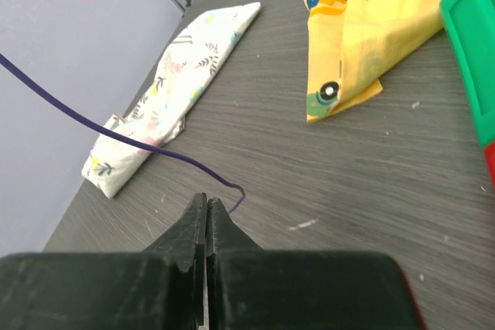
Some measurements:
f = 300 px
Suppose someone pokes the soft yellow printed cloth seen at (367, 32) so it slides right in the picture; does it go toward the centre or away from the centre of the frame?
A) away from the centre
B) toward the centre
A
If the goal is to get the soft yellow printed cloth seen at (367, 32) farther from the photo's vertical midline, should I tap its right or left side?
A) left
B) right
A
